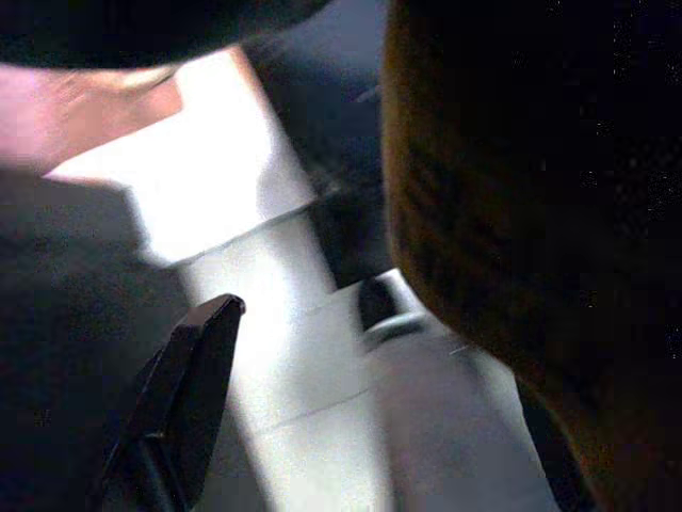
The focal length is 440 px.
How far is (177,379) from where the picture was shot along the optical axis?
3.01 inches

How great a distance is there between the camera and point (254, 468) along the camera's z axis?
65.8 cm

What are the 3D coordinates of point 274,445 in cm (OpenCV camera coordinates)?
(-10.9, 29.1, 67.0)

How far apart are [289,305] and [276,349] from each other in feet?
0.230

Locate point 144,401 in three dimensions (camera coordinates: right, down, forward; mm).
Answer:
(-34, 24, 73)

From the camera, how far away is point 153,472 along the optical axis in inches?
2.74

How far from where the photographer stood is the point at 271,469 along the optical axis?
2.201 ft

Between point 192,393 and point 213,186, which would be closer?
point 192,393

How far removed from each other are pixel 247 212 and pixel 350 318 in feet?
0.733

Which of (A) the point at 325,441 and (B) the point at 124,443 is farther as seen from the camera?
(A) the point at 325,441

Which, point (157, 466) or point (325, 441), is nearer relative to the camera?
point (157, 466)

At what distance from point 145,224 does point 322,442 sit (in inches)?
16.87

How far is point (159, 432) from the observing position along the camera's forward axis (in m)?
0.068

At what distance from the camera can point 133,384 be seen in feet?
0.251

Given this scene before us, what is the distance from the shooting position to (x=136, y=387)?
0.076 m

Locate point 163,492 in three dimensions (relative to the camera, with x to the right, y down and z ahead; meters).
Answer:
(-0.030, 0.039, 0.072)

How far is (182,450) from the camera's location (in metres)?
0.075

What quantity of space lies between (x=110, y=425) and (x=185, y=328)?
0.076ft

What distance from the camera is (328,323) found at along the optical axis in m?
0.665

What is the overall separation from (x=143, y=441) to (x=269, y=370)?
0.629 metres
